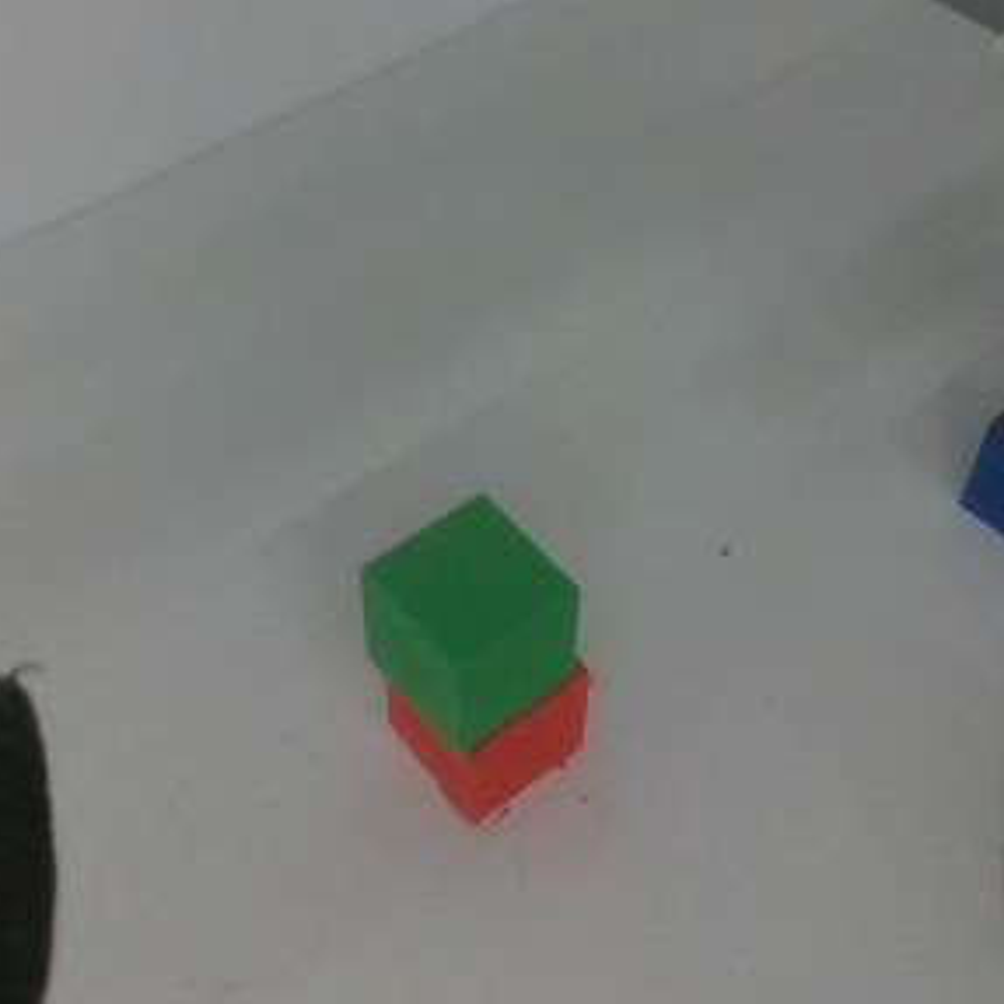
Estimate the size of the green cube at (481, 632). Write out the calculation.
Actual size ≈ 6.8 cm
Endpoints: (412, 536), (532, 704)
Size in the image = √((532 - 412)² + (704 - 536)²) = 206 px
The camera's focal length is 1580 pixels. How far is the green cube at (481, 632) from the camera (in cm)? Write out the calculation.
Distance from the camera = focal length × actual size / size in the image = 1580 × 6.8 / 206 = 52.2 cm
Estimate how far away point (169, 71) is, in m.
0.78
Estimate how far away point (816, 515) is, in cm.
64.6
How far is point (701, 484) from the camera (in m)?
0.66
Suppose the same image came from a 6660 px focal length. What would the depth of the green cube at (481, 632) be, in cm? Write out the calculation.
Distance from the camera = focal length × actual size / size in the image = 6660 × 6.8 / 206 = 219.8 cm
